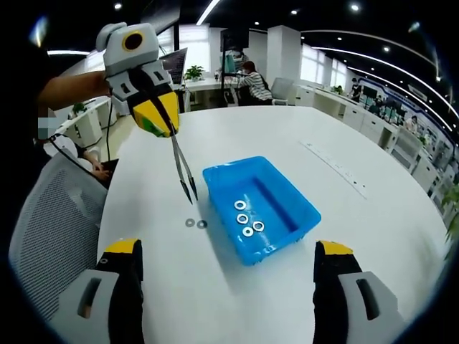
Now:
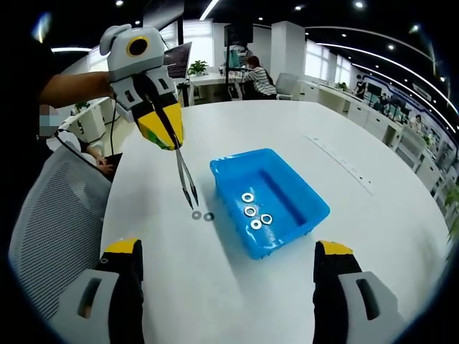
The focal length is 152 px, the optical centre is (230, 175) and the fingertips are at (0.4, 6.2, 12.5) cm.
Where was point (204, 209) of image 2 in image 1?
[197, 217]
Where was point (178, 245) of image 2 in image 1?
[173, 252]
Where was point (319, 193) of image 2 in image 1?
[310, 200]
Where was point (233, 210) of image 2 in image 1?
[225, 218]
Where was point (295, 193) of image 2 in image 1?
[287, 200]
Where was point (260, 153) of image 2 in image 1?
[253, 160]
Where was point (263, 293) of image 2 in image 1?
[256, 298]
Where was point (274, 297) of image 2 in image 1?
[267, 302]
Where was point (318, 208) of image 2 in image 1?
[310, 215]
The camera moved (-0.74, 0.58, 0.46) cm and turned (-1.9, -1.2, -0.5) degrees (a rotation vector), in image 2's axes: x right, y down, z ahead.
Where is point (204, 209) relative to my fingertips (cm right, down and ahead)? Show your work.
In image 1: (197, 217)
Lens distortion: small
With the camera's turn undone = (197, 217) rotated by (1.9, 1.2, 0.5) degrees = (200, 211)
Disparity in x = 200 - 204 = -4 px, too small to triangulate
Estimated depth ≈ 24.0 cm
Right of the camera ≈ -4.3 cm
Down from the camera ≈ 5.6 cm
From the fingertips = (right, down, depth) - fingertips = (-4.3, 5.6, 24.0) - (0.4, 6.2, 12.5) = (-4.7, -0.6, 11.5) cm
Between the fingers? no
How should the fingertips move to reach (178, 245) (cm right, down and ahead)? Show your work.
In image 1: (173, 252)
Lens distortion: too large to triangulate
Estimated depth ≈ 19.0 cm
Right of the camera ≈ -7.3 cm
Down from the camera ≈ 10.0 cm
From the fingertips = (right, down, depth) - fingertips = (-7.3, 10.0, 19.0) - (0.4, 6.2, 12.5) = (-7.7, 3.8, 6.5) cm
Between the fingers? no
